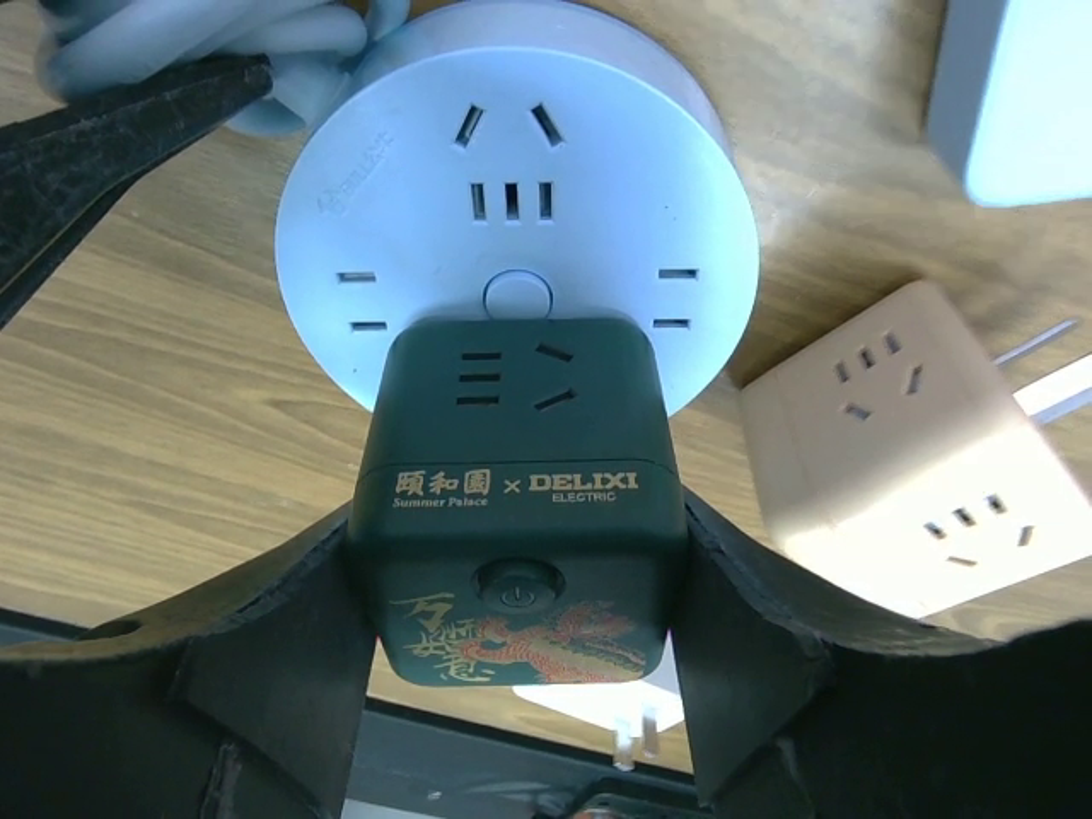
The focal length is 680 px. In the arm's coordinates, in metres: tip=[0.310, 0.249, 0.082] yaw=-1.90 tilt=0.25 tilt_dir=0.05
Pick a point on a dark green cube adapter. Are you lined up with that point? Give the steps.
Dark green cube adapter: pixel (517, 524)
Where the gripper would land: (525, 502)
Offset right in the image ~ 0.005 m
Offset up in the image ~ 0.027 m (measured parallel to the ground, though from here the point appears below the landing spot)
Image right, in the arm's axes = (cos(yaw), sin(yaw)) = (cos(-1.90), sin(-1.90)) = (-0.323, -0.946)
Image up, in the arm's axes = (-sin(yaw), cos(yaw)) = (0.946, -0.323)
Move = offset right * image right + offset up * image up = 0.005 * (-0.323, -0.946) + 0.027 * (0.946, -0.323) = (0.024, -0.013) m
New position = tip + move = (0.310, 0.249) + (0.024, -0.013) = (0.334, 0.236) m
Distance to move = sqrt(0.024**2 + (-0.013)**2) = 0.027 m
Lined up (within 0.02 m)? 0.027 >= 0.02, so no
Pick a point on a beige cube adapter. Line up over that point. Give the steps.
Beige cube adapter: pixel (908, 482)
Where the gripper would land: (525, 502)
Offset right in the image ~ 0.080 m
Offset up in the image ~ 0.009 m
Image right, in the arm's axes = (cos(yaw), sin(yaw)) = (cos(-1.90), sin(-1.90)) = (-0.323, -0.946)
Image up, in the arm's axes = (-sin(yaw), cos(yaw)) = (0.946, -0.323)
Move = offset right * image right + offset up * image up = 0.080 * (-0.323, -0.946) + 0.009 * (0.946, -0.323) = (-0.017, -0.079) m
New position = tip + move = (0.310, 0.249) + (-0.017, -0.079) = (0.293, 0.170) m
Distance to move = sqrt((-0.017)**2 + (-0.079)**2) = 0.081 m
Lined up to begin with (within 0.02 m)? 0.081 >= 0.02, so no
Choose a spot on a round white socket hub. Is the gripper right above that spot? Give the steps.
Round white socket hub: pixel (521, 161)
Where the gripper would land: (525, 502)
Offset right in the image ~ 0.000 m
Offset up in the image ~ 0.068 m
Image right, in the arm's axes = (cos(yaw), sin(yaw)) = (cos(-1.90), sin(-1.90)) = (-0.323, -0.946)
Image up, in the arm's axes = (-sin(yaw), cos(yaw)) = (0.946, -0.323)
Move = offset right * image right + offset up * image up = 0.000 * (-0.323, -0.946) + 0.068 * (0.946, -0.323) = (0.064, -0.022) m
New position = tip + move = (0.310, 0.249) + (0.064, -0.022) = (0.374, 0.227) m
Distance to move = sqrt(0.064**2 + (-0.022)**2) = 0.068 m
Lined up (within 0.02 m)? 0.068 >= 0.02, so no
